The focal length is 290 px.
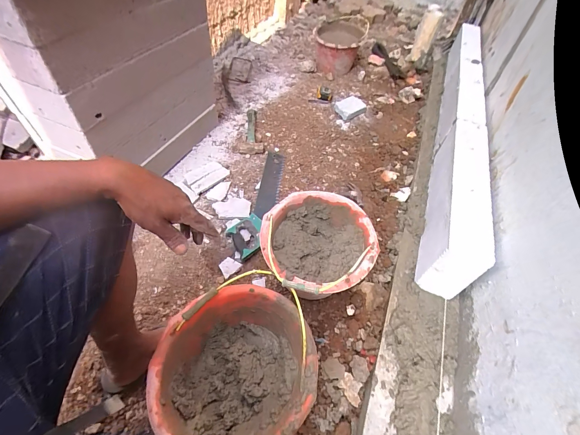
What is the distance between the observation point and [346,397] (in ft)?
2.194

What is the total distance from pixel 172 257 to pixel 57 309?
1.743ft

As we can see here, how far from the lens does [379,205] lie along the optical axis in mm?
1078

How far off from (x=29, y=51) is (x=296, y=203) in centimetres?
68.0

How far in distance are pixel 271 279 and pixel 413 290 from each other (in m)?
0.400

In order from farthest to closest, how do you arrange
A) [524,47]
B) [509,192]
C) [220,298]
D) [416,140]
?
[416,140] → [524,47] → [509,192] → [220,298]

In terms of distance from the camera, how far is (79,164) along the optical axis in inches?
12.95

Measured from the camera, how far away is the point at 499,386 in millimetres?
519

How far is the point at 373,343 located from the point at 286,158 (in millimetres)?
777

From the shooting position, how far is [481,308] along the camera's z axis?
67.3cm

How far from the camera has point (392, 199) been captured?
1109 mm

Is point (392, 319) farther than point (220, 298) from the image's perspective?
Yes

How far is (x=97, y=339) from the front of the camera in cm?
52.0

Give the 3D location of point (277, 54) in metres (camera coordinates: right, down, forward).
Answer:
(-0.087, -1.147, 2.036)

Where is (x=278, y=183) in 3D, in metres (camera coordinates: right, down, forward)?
(-0.043, -0.132, 1.113)

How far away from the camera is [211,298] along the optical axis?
22.25 inches

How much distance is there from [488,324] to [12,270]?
82.0 cm

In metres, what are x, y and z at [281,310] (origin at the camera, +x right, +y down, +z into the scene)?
(-0.017, 0.193, 0.601)

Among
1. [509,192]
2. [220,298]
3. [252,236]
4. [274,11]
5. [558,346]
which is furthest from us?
[274,11]

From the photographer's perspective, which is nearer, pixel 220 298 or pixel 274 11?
pixel 220 298

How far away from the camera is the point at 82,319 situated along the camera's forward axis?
0.382 meters

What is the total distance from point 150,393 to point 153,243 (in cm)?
51.1

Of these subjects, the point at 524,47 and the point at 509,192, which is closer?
the point at 509,192
